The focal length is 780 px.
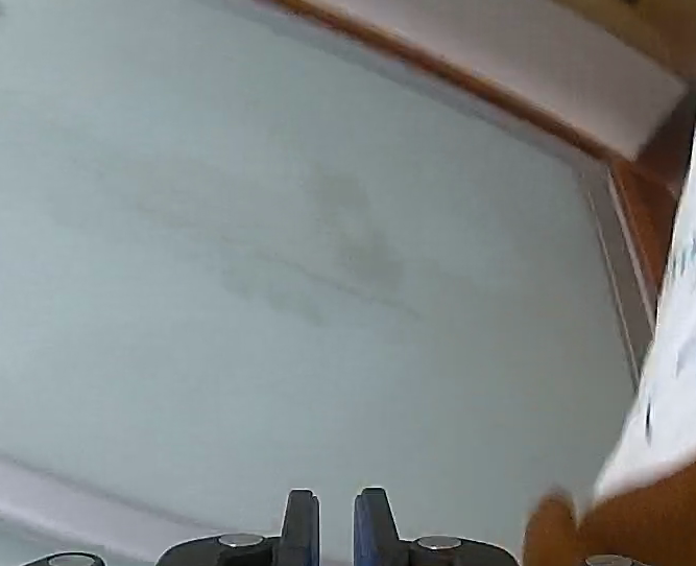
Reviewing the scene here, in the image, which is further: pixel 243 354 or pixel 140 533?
pixel 243 354

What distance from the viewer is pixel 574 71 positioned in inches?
44.52

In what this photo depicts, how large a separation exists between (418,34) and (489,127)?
0.570ft

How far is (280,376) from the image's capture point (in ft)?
2.078

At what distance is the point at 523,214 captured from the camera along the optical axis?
97.8 centimetres

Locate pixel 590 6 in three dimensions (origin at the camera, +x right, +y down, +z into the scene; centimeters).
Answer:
(27.9, -32.2, 83.4)

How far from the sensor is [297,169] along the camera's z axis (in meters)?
0.828

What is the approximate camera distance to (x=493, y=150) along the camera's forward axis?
1.057 metres

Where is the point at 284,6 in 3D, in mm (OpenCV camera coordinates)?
(-89, -389, 1049)

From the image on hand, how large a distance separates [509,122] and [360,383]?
24.03 inches

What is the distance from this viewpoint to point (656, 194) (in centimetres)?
117.8

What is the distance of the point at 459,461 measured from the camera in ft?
2.160

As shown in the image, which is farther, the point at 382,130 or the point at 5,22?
the point at 382,130

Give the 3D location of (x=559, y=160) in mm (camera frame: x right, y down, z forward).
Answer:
(318, -186, 1136)

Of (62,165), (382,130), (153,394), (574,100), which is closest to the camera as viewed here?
(153,394)

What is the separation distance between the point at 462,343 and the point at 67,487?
0.419 metres

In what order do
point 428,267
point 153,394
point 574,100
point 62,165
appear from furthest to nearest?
point 574,100, point 428,267, point 62,165, point 153,394

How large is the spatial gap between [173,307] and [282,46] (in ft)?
1.609

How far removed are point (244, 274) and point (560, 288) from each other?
40.7cm

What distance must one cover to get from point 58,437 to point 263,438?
0.158 metres

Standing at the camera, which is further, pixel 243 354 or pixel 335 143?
pixel 335 143

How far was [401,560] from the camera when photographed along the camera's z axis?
0.103 m

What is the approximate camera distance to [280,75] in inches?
36.92
